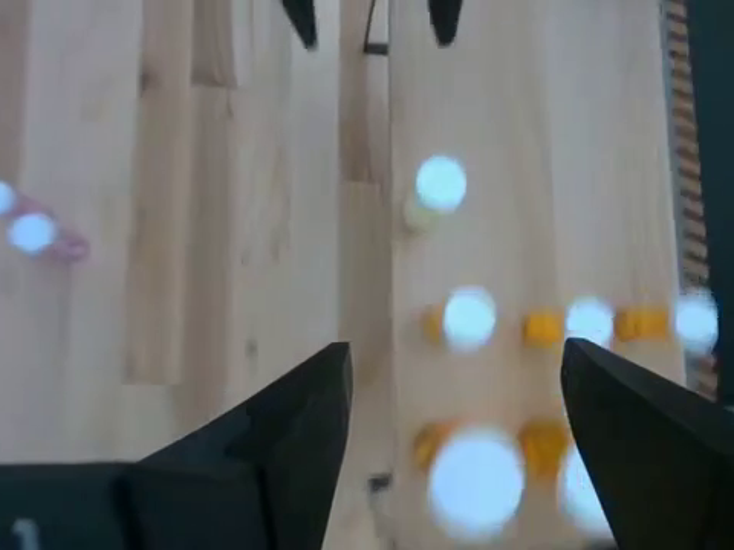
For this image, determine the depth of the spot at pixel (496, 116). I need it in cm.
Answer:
32.0 cm
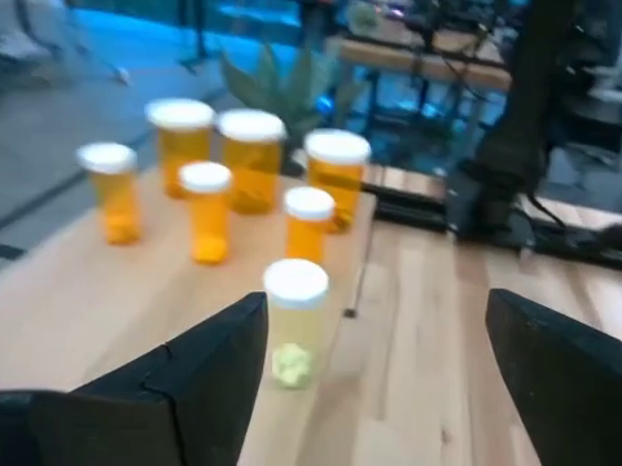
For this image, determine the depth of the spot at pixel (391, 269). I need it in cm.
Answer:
52.6 cm
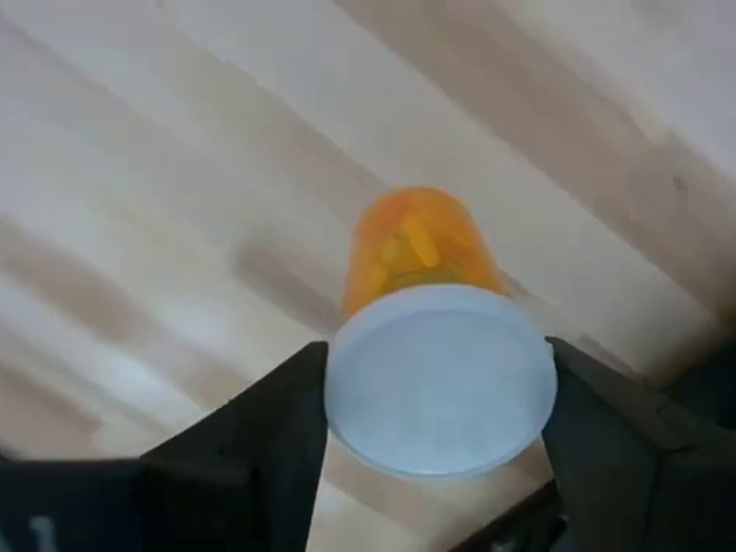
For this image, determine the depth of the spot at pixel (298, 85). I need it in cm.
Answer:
20.2 cm
